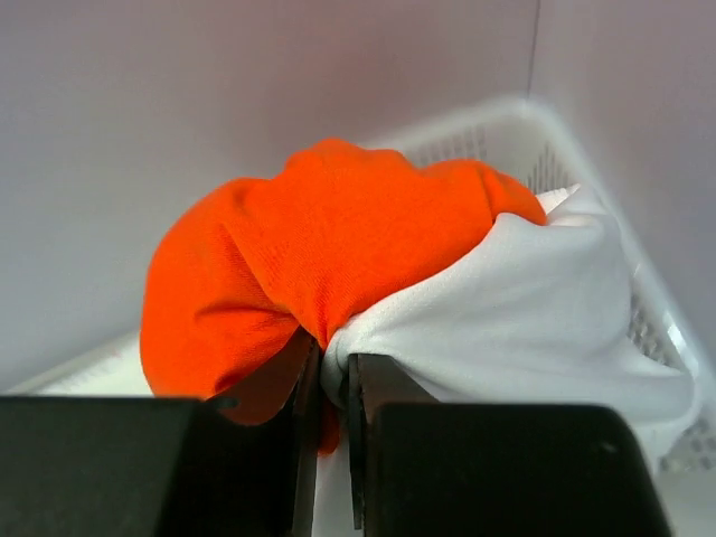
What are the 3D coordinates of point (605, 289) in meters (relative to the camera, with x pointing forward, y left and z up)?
(0.139, -0.079, -0.004)

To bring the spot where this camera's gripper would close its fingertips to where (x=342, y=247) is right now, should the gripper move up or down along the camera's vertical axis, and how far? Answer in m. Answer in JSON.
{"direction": "up", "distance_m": 0.024}

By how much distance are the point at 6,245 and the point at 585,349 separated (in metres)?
0.401

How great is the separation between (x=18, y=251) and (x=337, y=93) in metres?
0.282

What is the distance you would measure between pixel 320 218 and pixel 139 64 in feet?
0.673

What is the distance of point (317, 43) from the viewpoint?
0.283 meters

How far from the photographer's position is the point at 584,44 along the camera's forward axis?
28.3cm

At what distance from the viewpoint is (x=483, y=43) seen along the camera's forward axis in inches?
12.84

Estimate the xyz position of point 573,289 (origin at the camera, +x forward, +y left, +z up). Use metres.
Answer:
(0.132, -0.065, -0.004)

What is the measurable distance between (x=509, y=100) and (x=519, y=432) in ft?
1.265

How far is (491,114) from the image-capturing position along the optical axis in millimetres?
361

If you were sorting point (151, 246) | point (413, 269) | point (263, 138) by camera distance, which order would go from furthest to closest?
point (151, 246) > point (263, 138) > point (413, 269)

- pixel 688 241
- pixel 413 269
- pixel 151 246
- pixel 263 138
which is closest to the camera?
pixel 413 269

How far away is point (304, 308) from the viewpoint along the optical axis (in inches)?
4.64

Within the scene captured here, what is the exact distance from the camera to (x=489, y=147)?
1.257ft

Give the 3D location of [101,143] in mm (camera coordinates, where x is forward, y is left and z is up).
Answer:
(292, 173, 88)

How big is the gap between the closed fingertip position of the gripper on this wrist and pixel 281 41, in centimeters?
21.0

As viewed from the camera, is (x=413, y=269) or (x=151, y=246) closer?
(x=413, y=269)

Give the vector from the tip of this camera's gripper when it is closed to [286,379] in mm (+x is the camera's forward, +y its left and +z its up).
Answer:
(-61, 8, -5)

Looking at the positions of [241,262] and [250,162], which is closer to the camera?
[241,262]

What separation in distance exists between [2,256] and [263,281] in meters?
0.339

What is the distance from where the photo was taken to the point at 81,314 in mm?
448

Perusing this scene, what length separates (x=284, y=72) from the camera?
0.294 meters

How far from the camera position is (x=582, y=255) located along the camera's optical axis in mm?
131

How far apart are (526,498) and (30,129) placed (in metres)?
0.335

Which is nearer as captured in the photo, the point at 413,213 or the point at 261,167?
the point at 413,213

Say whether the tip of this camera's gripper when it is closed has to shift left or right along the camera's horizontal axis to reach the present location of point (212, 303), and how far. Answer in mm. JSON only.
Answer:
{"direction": "left", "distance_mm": 36}
